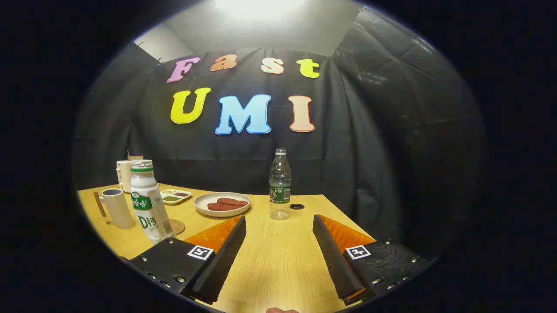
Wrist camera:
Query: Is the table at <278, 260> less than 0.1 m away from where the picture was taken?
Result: No
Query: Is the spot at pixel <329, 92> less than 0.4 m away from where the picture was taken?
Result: No
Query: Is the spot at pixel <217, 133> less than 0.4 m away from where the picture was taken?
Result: No
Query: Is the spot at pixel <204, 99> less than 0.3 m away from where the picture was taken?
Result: No
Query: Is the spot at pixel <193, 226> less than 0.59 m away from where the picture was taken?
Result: Yes
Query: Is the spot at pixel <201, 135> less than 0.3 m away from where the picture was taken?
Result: No
